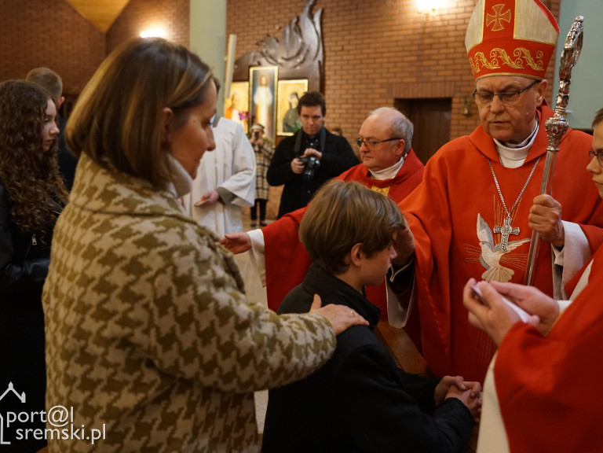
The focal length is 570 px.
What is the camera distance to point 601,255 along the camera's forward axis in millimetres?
1677

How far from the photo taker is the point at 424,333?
2275 mm

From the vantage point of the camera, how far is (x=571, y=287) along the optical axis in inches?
75.9

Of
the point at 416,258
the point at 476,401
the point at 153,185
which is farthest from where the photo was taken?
the point at 416,258

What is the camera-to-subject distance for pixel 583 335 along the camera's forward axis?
0.99 m

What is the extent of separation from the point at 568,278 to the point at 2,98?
2.36 meters

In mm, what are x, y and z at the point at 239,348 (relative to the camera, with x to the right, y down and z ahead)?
(-122, 240, 1135)

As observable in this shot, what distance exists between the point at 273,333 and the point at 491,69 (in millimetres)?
1726

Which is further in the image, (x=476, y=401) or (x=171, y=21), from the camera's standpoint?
(x=171, y=21)

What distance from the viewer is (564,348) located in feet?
3.33

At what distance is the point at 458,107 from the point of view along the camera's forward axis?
903 cm

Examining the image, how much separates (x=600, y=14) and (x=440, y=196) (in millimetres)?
6466

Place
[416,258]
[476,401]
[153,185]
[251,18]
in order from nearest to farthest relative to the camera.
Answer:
[153,185] → [476,401] → [416,258] → [251,18]

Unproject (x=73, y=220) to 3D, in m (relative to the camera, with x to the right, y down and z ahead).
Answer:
(-0.46, -0.01, 1.19)

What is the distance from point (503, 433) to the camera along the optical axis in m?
1.12

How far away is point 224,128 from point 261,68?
7870 millimetres

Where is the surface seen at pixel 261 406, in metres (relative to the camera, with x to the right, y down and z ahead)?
(-0.26, 1.17, 3.76)

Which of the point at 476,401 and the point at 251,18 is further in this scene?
the point at 251,18

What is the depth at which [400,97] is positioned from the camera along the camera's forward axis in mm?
9900

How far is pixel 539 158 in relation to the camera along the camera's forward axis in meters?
2.35

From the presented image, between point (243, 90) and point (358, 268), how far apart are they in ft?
37.5

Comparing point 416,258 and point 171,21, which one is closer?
point 416,258

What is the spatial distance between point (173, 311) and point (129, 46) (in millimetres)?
540
